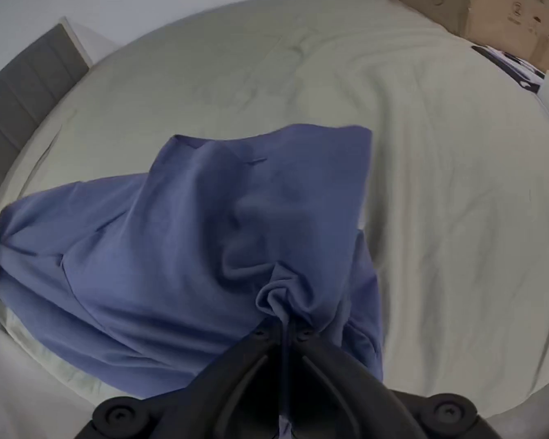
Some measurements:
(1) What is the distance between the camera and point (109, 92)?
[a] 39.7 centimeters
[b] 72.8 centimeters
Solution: a
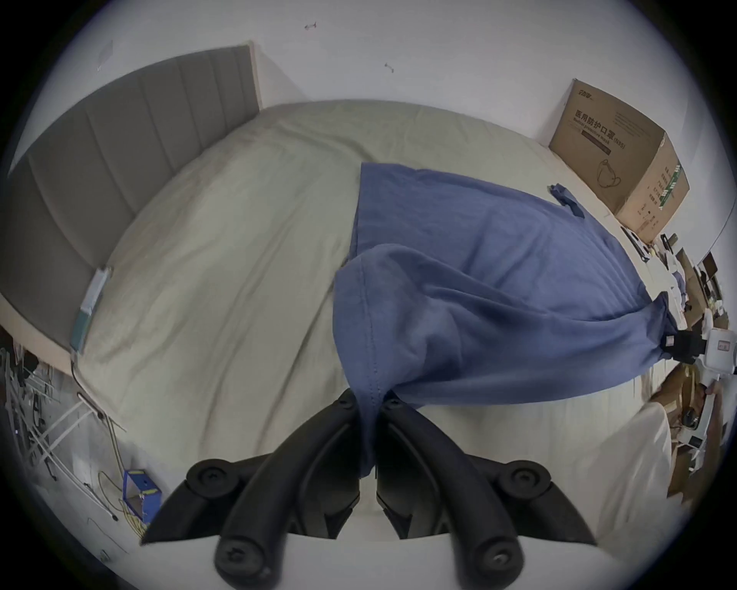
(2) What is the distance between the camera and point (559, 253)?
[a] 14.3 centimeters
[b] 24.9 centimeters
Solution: b
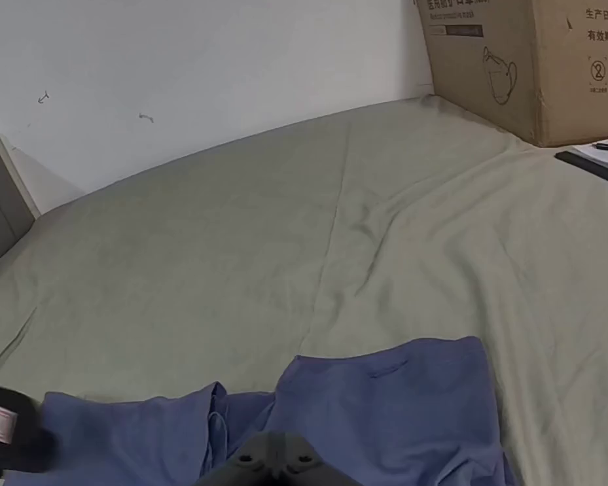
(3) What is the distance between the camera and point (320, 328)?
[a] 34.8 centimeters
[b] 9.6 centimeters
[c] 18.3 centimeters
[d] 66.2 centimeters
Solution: a
